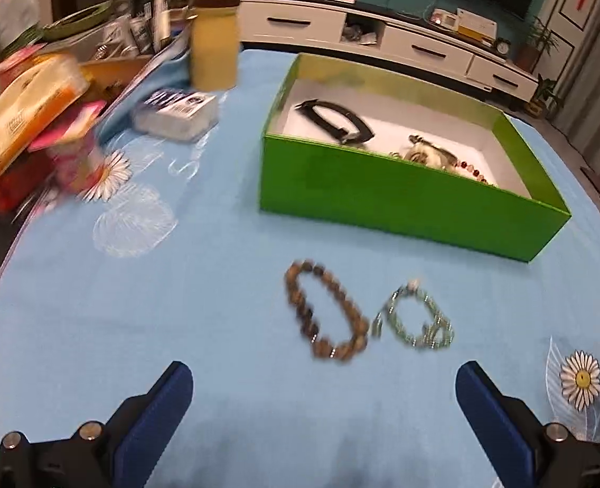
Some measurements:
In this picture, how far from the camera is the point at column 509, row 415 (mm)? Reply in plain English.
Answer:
The camera sees the point at column 509, row 415 at a depth of 65 mm.
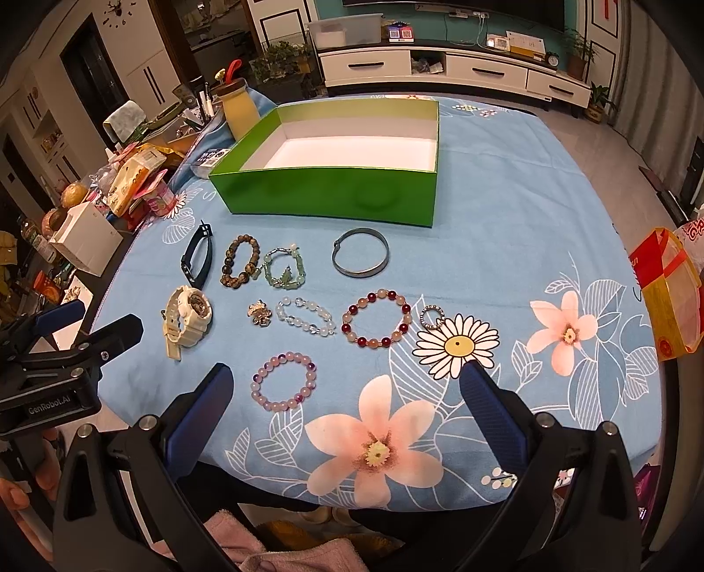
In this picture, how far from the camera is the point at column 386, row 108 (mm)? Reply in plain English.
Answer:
The camera sees the point at column 386, row 108 at a depth of 347 mm.
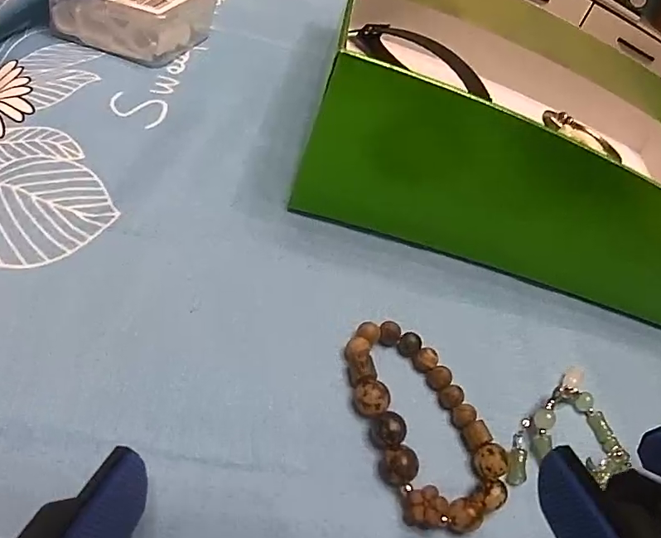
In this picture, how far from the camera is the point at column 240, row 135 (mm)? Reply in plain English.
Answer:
The camera sees the point at column 240, row 135 at a depth of 228 mm.
